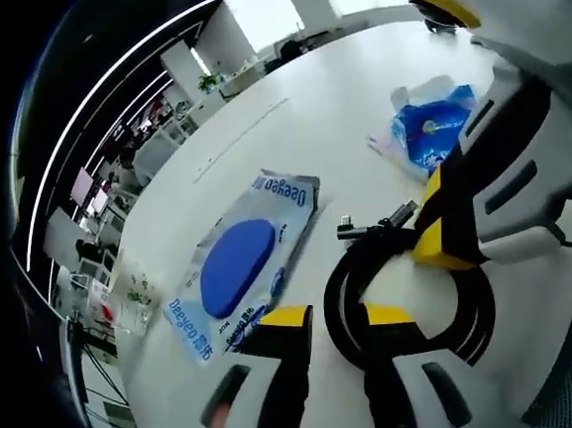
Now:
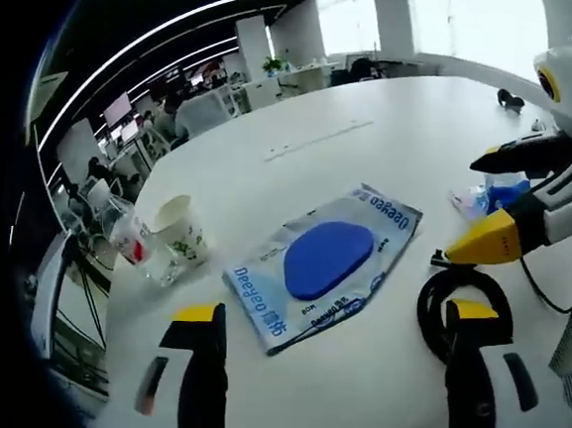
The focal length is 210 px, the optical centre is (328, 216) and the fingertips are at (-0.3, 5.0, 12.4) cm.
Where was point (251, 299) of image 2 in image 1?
[184, 328]
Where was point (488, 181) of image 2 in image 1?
[398, 104]
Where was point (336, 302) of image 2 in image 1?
[243, 315]
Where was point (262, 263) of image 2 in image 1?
[188, 289]
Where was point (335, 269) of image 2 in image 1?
[240, 277]
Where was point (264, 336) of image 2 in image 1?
[196, 362]
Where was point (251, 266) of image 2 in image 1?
[181, 295]
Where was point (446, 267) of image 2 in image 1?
[357, 239]
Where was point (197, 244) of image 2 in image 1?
[145, 289]
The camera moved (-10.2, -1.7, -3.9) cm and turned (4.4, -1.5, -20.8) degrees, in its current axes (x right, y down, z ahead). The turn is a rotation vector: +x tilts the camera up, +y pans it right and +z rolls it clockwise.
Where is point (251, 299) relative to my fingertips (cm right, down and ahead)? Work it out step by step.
Match in image 1: (184, 328)
Lens distortion: too large to triangulate
Depth: about 19.5 cm
Right of the camera: about -8.0 cm
Down from the camera: about 8.6 cm
From the fingertips = (right, down, depth) - fingertips = (-8.0, 8.6, 19.5) - (-0.3, 5.0, 12.4) = (-7.7, 3.6, 7.1) cm
Between the fingers? no
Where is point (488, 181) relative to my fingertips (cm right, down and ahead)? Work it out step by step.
Match in image 1: (398, 104)
Lens distortion: too large to triangulate
Depth: about 20.6 cm
Right of the camera: about 20.1 cm
Down from the camera: about -4.4 cm
From the fingertips = (right, down, depth) - fingertips = (20.1, -4.4, 20.6) - (-0.3, 5.0, 12.4) = (20.4, -9.4, 8.2) cm
Between the fingers? no
